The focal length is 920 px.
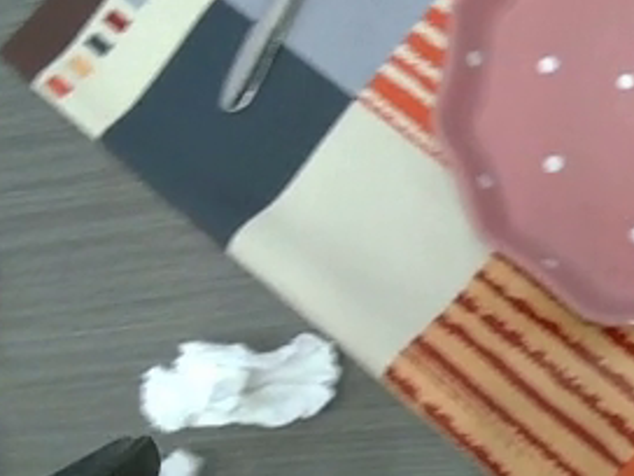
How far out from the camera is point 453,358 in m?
0.344

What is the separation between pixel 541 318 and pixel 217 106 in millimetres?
177

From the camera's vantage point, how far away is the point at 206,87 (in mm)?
430

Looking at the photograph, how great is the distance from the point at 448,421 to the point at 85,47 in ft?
0.848

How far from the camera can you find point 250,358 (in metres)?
0.363

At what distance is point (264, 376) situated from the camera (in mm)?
363

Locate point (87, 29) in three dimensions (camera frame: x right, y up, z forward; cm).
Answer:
(-10.8, 9.8, 46.7)

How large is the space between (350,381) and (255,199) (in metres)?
0.091

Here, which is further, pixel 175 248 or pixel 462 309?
pixel 175 248

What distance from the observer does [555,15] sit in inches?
14.27

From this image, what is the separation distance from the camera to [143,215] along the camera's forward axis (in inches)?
16.76

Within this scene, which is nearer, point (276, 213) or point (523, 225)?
point (523, 225)

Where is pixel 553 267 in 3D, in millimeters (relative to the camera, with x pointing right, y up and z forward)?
(86, -11, 328)

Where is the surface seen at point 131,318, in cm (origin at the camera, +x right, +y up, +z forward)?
(-8.1, -3.7, 41.3)

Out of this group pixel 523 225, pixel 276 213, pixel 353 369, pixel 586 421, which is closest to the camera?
pixel 586 421

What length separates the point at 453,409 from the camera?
33.5cm

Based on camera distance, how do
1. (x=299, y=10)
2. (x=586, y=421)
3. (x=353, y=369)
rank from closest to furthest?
(x=586, y=421), (x=353, y=369), (x=299, y=10)

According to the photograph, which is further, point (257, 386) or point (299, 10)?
point (299, 10)

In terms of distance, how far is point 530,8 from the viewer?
0.367 meters

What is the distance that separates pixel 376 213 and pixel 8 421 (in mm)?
194

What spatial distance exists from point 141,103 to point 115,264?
7.6 cm

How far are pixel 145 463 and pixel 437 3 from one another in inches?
11.59

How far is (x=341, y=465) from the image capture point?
0.357 m
